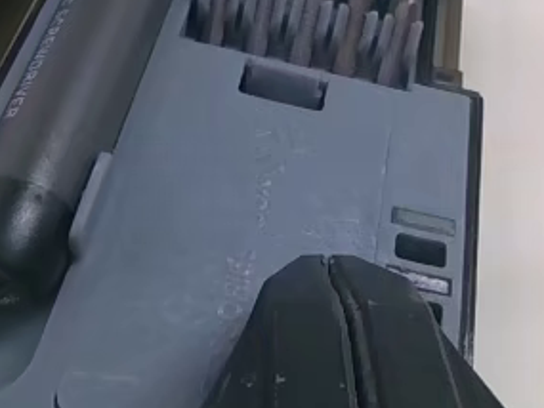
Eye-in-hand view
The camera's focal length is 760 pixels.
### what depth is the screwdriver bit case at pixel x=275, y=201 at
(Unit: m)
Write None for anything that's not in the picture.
Close to 0.109 metres.

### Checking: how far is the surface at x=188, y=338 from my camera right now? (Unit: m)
Roughly 0.094 metres.

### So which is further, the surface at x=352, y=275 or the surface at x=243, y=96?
It's the surface at x=243, y=96.

